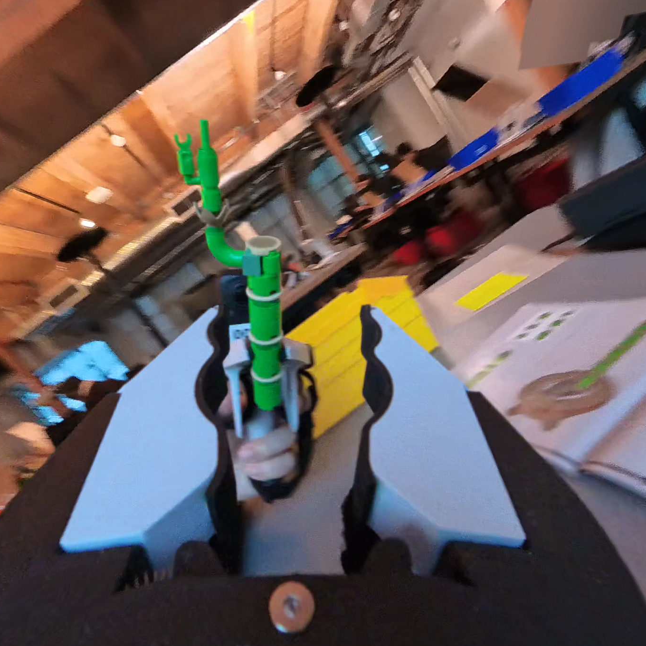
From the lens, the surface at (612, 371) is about 27.9 cm away.
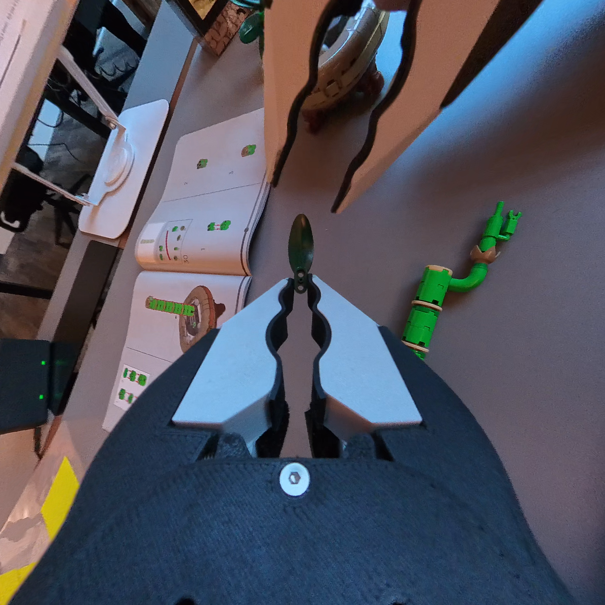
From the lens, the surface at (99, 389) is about 32.0 cm away.
